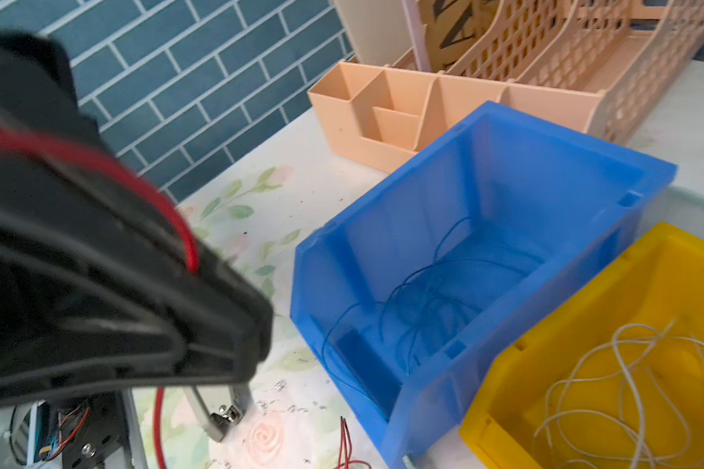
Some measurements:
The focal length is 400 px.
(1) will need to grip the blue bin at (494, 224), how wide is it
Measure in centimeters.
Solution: It measures about 15.1 centimeters.
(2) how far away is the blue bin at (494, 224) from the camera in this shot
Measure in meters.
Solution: It's about 0.393 meters away.
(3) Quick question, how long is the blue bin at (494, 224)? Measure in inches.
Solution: I'd say 9.5 inches.
